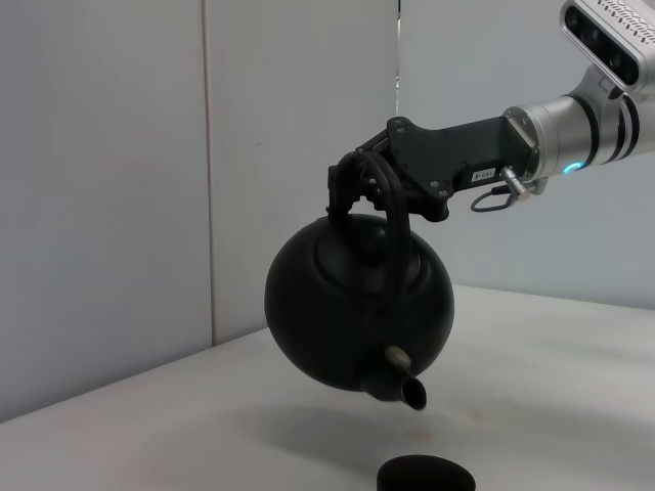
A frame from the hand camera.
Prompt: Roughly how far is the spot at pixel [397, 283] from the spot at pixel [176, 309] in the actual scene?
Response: I'd say 0.321 m.

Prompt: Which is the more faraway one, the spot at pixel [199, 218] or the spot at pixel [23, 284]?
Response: The spot at pixel [199, 218] is more distant.

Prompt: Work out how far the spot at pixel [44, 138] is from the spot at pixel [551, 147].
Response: Estimated: 0.377 m.

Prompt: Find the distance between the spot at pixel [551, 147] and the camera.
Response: It's 0.420 m away.

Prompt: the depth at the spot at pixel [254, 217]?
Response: Roughly 0.705 m.

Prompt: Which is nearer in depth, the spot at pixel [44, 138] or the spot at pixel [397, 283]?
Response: The spot at pixel [397, 283] is the nearer one.

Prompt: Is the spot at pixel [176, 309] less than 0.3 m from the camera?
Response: no

